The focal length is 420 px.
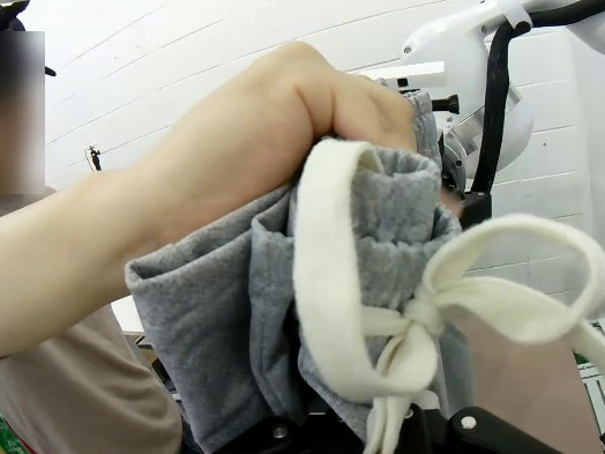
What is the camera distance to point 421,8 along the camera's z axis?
4.791ft

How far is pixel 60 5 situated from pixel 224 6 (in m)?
1.080

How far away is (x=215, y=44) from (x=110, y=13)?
667 mm

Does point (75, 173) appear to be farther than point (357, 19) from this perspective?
Yes

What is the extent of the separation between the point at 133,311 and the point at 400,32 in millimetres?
1435

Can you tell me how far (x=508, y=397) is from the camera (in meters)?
0.560

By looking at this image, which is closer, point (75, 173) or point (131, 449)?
point (131, 449)

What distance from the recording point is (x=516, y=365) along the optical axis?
61.7 centimetres

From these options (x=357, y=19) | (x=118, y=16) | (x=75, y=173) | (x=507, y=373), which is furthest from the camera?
(x=75, y=173)

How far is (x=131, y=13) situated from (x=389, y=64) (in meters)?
1.298

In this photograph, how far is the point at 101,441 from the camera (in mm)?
479

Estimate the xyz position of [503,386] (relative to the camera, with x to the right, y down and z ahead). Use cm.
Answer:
(32.3, 25.9, 58.7)

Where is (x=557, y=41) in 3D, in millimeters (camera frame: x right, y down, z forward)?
(955, -716, 1266)

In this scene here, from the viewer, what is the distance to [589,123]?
52.51 inches

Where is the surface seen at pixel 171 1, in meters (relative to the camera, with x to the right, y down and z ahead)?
(-0.633, -1.061, 1.714)

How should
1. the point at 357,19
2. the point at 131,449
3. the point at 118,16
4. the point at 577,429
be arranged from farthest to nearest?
the point at 118,16
the point at 357,19
the point at 131,449
the point at 577,429

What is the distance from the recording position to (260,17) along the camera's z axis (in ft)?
5.407

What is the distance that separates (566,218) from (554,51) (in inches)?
27.29

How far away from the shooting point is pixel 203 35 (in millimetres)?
1739

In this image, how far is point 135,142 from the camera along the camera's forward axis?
80.30 inches

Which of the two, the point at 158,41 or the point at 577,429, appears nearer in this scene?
the point at 577,429

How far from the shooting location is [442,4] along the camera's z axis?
142.9 cm

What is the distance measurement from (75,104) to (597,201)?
2.665m
